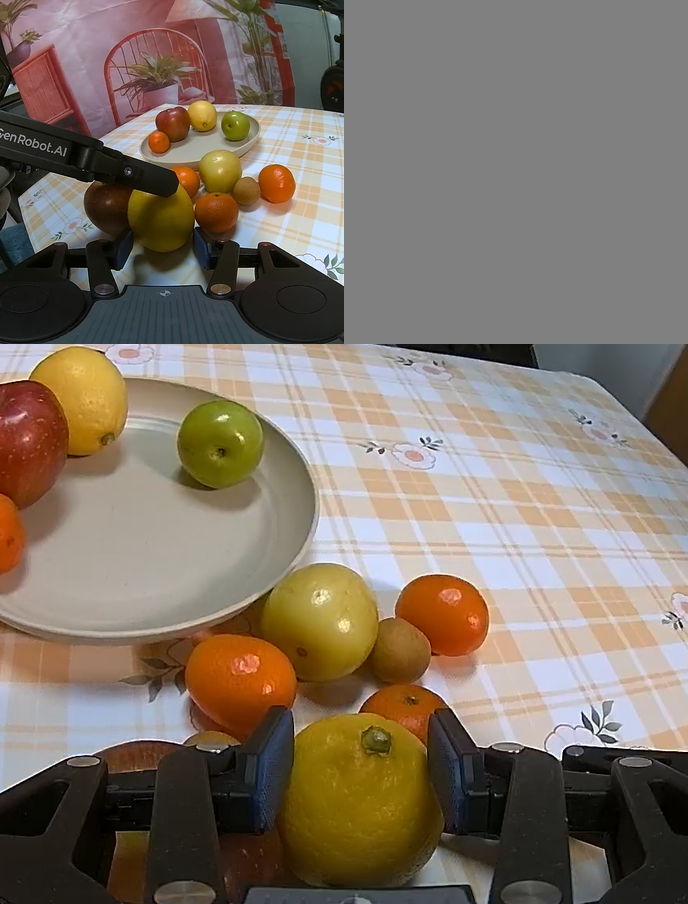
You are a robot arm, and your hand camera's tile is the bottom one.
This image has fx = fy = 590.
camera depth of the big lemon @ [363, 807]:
142 mm.
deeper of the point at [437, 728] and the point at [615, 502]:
The point at [615, 502].
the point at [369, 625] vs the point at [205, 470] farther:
The point at [205, 470].
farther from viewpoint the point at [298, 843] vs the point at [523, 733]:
The point at [523, 733].
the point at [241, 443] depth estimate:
280 mm.
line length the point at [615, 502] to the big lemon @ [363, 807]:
375 mm.
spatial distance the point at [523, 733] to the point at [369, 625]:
90 mm.
